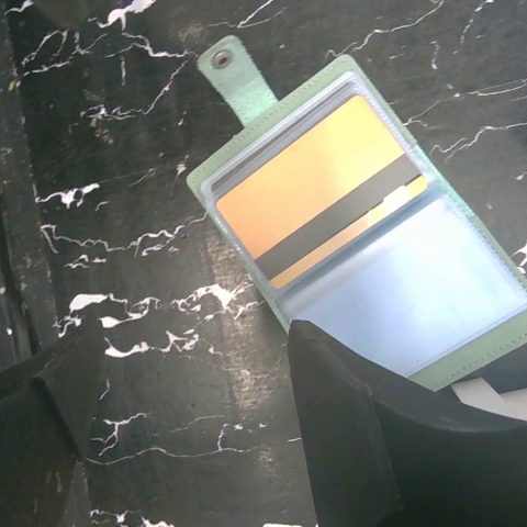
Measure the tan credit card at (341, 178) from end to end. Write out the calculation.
Real size ≈ 8.5 cm
Opposite edges: (247, 249), (394, 139)
Size in the image = √((394 − 247)² + (249 − 139)²) = 184 px
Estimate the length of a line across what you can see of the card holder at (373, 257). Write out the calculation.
Real size ≈ 9.8 cm
Opposite edges: (257, 285), (423, 154)
Size in the image = √((423 − 257)² + (285 − 154)²) = 211 px
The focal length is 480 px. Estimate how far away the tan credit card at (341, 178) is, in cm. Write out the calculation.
Distance from the camera = focal length × real size / size in the image = 480 × 8.5 / 184 = 22.2 cm
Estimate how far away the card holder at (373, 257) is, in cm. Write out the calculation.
Distance from the camera = focal length × real size / size in the image = 480 × 9.8 / 211 = 22.3 cm
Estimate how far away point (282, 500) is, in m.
0.255
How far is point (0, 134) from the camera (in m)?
0.305
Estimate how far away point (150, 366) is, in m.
0.276
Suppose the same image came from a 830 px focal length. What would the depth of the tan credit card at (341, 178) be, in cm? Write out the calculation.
Distance from the camera = focal length × real size / size in the image = 830 × 8.5 / 184 = 38.3 cm
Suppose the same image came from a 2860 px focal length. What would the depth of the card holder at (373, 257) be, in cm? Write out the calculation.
Distance from the camera = focal length × real size / size in the image = 2860 × 9.8 / 211 = 132.8 cm
